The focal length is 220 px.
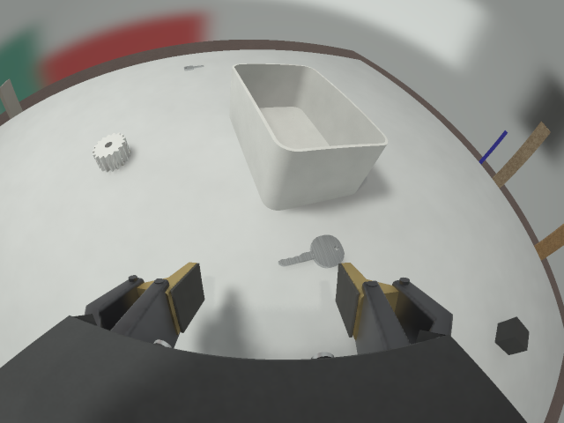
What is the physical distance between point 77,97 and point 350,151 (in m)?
0.479

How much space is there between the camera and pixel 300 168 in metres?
0.152

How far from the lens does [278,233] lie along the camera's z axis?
179 mm

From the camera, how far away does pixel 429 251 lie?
7.78 inches

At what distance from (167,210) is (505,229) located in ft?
1.699

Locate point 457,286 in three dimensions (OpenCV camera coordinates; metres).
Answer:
(0.191, 0.082, 0.179)

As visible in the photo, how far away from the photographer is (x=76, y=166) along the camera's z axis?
174 millimetres

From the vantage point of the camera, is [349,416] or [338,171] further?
[338,171]

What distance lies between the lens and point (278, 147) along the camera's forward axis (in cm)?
13.8

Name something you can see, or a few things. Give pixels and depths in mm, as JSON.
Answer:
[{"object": "block", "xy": [500, 330], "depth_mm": 144}, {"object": "gear", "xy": [112, 153], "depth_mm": 168}, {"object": "bin", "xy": [300, 125], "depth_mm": 267}, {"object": "key", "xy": [320, 253], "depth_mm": 172}]

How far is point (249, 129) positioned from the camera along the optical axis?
0.604 feet

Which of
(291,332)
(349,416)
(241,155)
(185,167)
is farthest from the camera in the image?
(241,155)

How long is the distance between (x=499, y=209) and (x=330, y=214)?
0.396 meters

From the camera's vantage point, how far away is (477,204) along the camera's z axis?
272 mm

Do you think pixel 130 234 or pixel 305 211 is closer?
pixel 130 234

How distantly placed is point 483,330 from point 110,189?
1.392 feet

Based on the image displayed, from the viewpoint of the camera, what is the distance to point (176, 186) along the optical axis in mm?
186

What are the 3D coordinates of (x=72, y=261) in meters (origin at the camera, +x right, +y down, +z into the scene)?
(-0.176, 0.042, 0.125)
